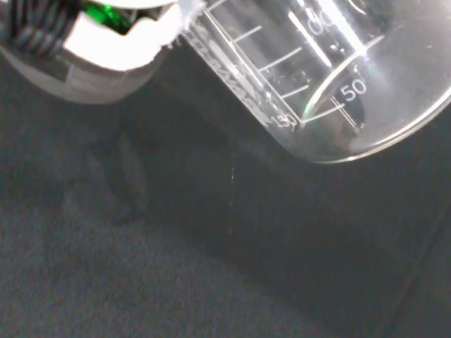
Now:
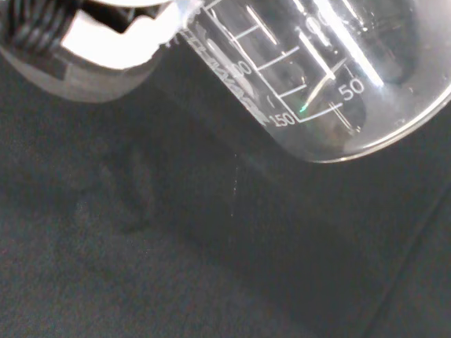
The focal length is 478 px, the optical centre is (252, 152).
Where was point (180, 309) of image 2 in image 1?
[180, 305]
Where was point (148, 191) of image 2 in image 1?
[140, 181]
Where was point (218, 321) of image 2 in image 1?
[223, 318]
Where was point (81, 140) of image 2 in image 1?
[66, 129]
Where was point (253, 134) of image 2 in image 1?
[248, 120]
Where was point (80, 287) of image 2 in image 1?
[72, 282]
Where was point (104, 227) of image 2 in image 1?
[95, 219]
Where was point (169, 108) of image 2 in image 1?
[157, 93]
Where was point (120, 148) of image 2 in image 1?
[107, 136]
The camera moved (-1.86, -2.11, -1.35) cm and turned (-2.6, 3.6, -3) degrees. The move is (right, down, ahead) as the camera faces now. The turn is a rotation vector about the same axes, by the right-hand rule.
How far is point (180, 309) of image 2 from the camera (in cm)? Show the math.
In image 1: (180, 305)
Lens distortion: small
With the camera's turn undone = (180, 305) rotated by (2.6, -3.6, 3) degrees = (143, 278)
Disparity in x = 143 - 180 = -37 px
Pixels from centre = 143 - 252 = -109 px
Depth = (focal length * move right - pixels from centre * move ahead) / disparity = (478 * (-1.86) - (-109) * (-1.35)) / (-37) = (-889.08 - 147.15) / (-37) = -1036.23 / (-37) = 28.0 cm
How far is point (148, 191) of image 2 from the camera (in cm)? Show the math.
In image 1: (140, 181)
Lens distortion: small
With the camera's turn undone = (140, 181) rotated by (2.6, -3.6, 3) degrees = (107, 153)
Disparity in x = 107 - 148 = -41 px
Pixels from centre = 107 - 252 = -145 px
Depth = (focal length * move right - pixels from centre * move ahead) / disparity = (478 * (-1.86) - (-145) * (-1.35)) / (-41) = (-889.08 - 195.75) / (-41) = -1084.83 / (-41) = 26.5 cm
